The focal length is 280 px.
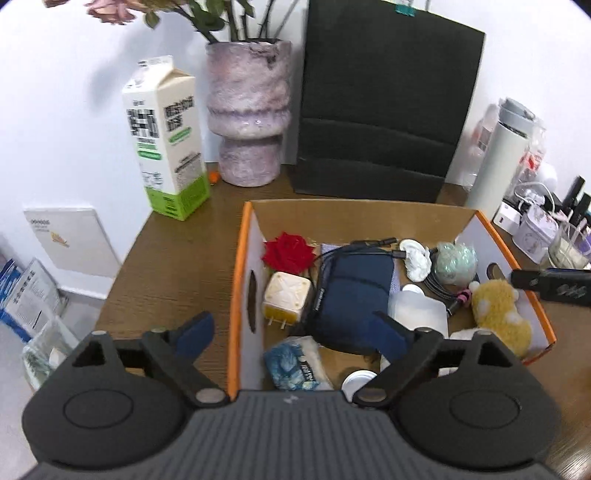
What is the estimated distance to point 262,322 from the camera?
272 mm

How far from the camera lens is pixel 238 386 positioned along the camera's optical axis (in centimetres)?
16.7

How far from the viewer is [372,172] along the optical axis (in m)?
0.416

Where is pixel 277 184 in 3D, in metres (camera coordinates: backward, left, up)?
(-0.464, 0.026, 0.107)

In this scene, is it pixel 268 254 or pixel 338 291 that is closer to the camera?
pixel 338 291

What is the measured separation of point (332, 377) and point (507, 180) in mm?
421

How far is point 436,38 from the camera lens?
0.259m

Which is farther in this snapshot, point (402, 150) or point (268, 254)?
point (402, 150)

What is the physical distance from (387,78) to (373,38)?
0.061 meters

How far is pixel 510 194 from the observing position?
0.473 meters

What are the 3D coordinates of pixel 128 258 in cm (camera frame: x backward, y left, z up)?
(-32.9, 22.5, -1.6)

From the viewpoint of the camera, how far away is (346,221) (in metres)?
0.338

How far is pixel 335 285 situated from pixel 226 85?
29.3cm

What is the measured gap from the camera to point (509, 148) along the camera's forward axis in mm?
320

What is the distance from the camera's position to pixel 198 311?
0.284 m

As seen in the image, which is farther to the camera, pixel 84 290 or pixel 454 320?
pixel 84 290

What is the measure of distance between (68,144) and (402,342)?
0.785m
